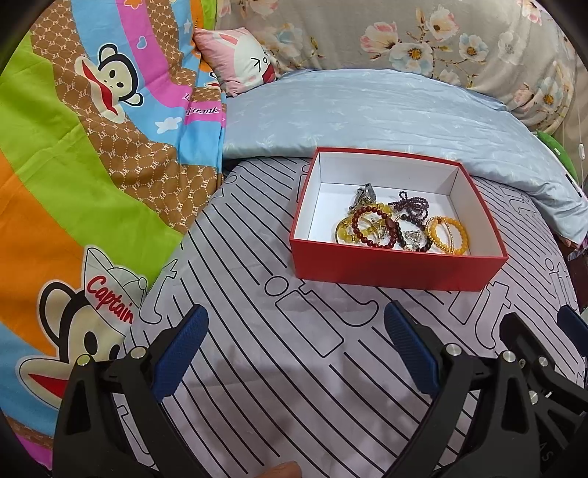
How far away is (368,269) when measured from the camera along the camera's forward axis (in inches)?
8.01

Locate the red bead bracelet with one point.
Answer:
(371, 230)

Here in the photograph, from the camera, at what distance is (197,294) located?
0.24 meters

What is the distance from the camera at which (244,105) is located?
59.5 centimetres

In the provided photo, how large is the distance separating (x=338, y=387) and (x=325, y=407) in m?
0.02

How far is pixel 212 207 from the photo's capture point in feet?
1.11

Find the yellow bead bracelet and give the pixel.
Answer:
(448, 235)

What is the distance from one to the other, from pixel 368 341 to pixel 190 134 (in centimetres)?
49.4

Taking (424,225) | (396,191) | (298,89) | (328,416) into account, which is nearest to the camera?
(328,416)

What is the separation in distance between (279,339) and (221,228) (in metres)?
0.18

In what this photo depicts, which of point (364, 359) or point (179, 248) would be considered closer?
point (364, 359)

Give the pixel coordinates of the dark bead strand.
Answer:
(413,208)

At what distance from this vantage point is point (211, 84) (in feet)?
1.91

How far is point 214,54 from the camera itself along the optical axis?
601mm

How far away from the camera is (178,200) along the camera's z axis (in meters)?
0.39

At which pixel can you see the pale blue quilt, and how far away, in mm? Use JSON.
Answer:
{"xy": [368, 114], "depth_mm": 462}

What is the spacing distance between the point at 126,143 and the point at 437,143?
576 millimetres

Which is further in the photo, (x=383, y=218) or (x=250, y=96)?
(x=250, y=96)

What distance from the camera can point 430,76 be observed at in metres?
0.74

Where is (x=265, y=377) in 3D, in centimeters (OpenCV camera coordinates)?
(-2.6, 12.7, 17.8)

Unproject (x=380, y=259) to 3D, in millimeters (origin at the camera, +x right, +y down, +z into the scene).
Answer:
(75, 18, 187)

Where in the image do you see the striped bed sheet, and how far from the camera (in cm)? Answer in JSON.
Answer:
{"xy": [294, 368], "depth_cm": 18.2}
